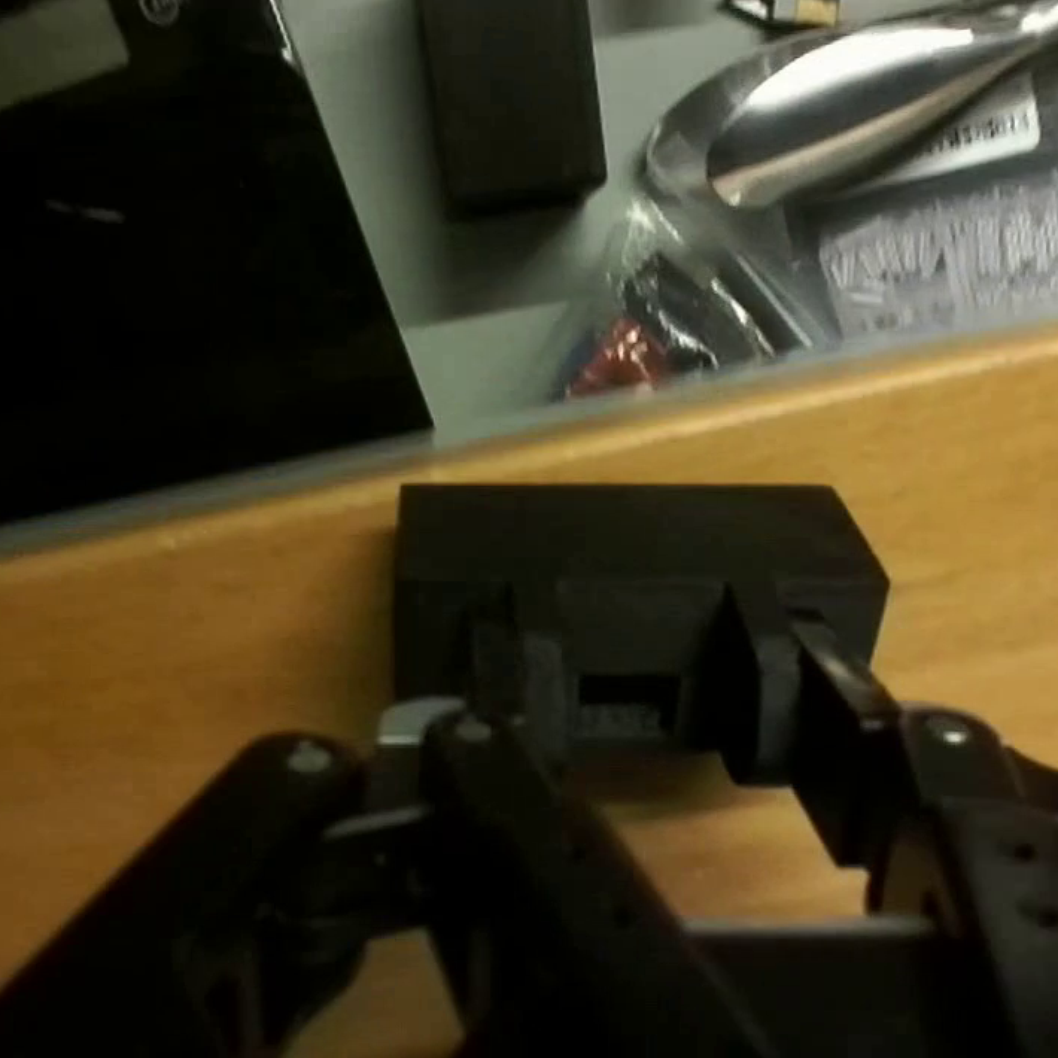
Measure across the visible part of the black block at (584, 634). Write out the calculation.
Physical span ≈ 7.4 cm
Edges: (392, 634), (878, 634)
Apparent span = 878 - 392 = 486 px
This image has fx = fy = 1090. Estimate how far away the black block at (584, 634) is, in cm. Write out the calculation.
Distance from the camera = focal length · physical span / apparent span = 1090 · 7.4 / 486 = 16.6 cm
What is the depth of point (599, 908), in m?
0.089
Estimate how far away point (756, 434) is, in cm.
20.4
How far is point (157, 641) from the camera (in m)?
0.210
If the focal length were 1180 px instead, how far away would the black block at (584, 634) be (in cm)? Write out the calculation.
Distance from the camera = focal length · physical span / apparent span = 1180 · 7.4 / 486 = 18.0 cm
